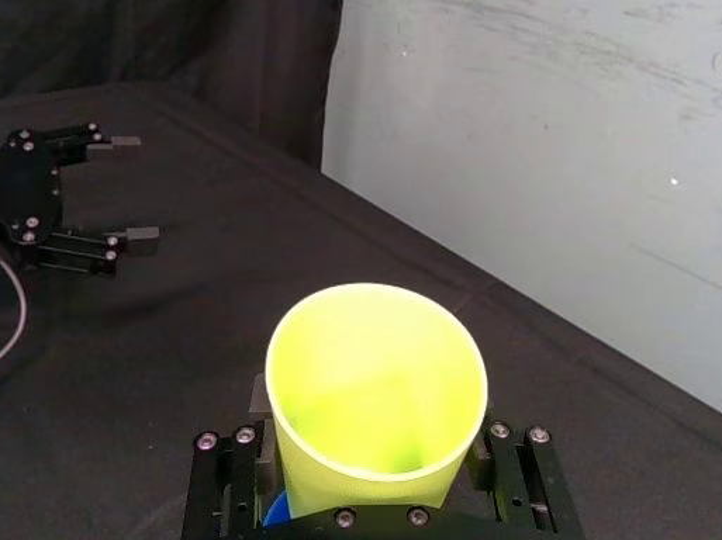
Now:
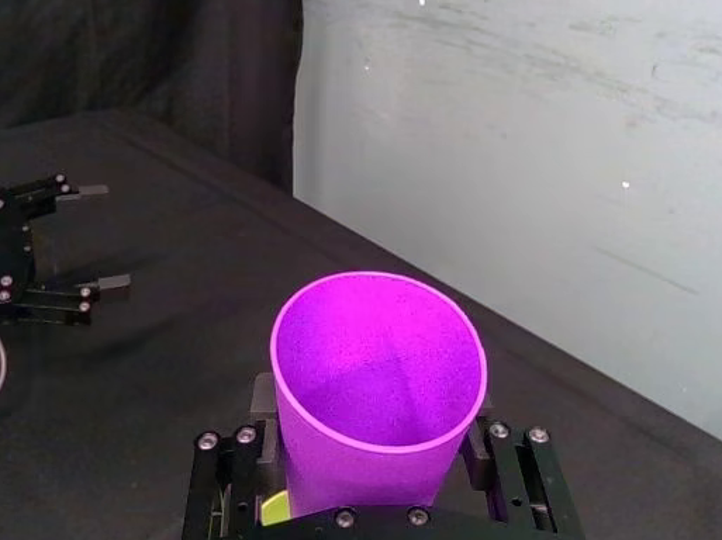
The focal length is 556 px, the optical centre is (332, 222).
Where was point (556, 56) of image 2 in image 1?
[607, 44]
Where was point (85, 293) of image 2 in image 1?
[112, 241]
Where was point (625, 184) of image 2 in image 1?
[673, 181]
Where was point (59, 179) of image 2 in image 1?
[92, 127]
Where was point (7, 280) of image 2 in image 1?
[33, 221]
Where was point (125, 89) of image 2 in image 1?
[159, 62]
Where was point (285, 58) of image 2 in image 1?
[322, 38]
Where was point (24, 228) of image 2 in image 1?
[53, 172]
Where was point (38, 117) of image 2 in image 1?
[71, 84]
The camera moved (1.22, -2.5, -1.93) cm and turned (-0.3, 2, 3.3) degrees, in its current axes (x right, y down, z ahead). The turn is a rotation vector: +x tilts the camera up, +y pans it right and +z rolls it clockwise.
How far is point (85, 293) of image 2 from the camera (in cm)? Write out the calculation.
Match in image 1: (112, 241)
Lens distortion: small
Corrected for the turn = (112, 241) rotated by (0.3, -2, -3.3) degrees = (91, 252)
Disparity in y = 252 - 293 = -41 px
Pixels from centre = 252 - 222 = 30 px
Depth = (focal length * move down - pixels from centre * move ahead) / disparity = (556 * (-2.5) - 30 * (-1.93)) / (-41) = (-1390 - (-57.9)) / (-41) = -1332.1 / (-41) = 32.5 cm
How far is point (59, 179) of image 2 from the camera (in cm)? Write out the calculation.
Match in image 1: (92, 127)
Lens distortion: small
Corrected for the turn = (92, 127) rotated by (0.3, -2, -3.3) degrees = (63, 137)
Disparity in y = 137 - 179 = -42 px
Pixels from centre = 137 - 222 = -85 px
Depth = (focal length * move down - pixels from centre * move ahead) / disparity = (556 * (-2.5) - (-85) * (-1.93)) / (-42) = (-1390 - 164.05) / (-42) = -1554.05 / (-42) = 37.0 cm
